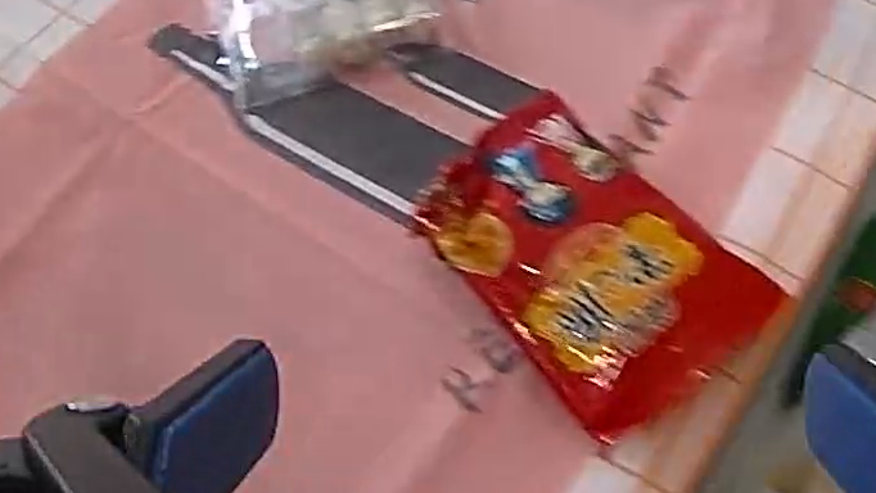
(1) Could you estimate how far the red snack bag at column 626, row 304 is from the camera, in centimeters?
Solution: 31.1cm
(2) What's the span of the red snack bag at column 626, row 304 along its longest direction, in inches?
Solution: 4.6in
